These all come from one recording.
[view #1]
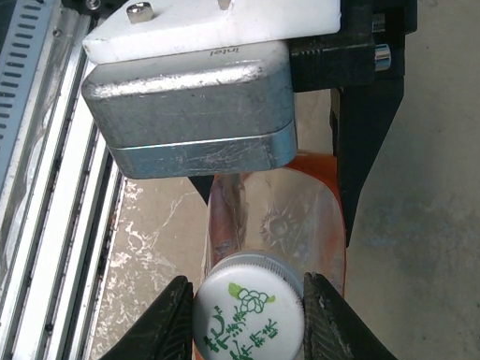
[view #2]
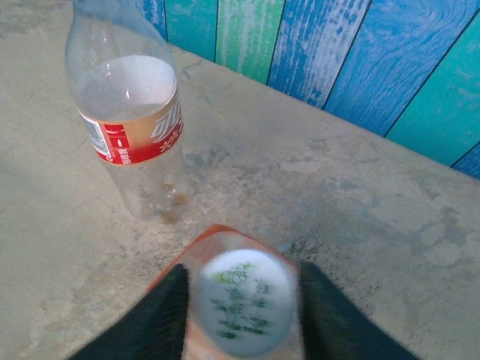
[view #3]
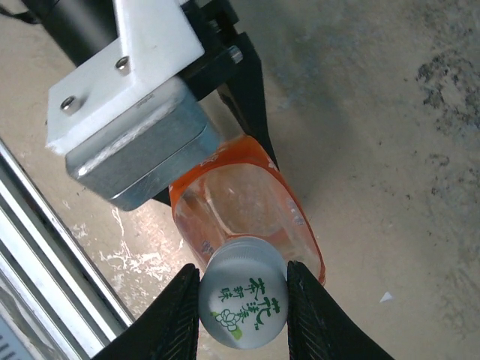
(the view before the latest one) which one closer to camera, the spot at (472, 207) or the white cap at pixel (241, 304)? the white cap at pixel (241, 304)
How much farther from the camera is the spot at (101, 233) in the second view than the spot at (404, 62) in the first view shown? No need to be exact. 18 cm
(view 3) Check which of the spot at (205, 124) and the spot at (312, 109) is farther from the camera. the spot at (312, 109)
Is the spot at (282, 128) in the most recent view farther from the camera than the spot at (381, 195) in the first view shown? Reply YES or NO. NO
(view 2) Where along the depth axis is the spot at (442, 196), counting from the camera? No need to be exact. ~35 cm
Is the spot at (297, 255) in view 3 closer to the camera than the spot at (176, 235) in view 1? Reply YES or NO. YES
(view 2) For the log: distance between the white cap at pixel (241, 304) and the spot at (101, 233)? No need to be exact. ~25 cm
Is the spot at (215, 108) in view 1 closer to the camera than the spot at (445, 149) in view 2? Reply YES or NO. YES
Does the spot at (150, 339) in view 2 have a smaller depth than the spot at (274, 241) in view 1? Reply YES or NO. YES
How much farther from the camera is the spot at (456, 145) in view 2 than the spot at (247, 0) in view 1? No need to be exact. 31 cm
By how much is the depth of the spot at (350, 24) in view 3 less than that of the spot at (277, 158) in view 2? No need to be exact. 9 cm
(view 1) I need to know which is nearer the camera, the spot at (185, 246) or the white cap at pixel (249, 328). the white cap at pixel (249, 328)
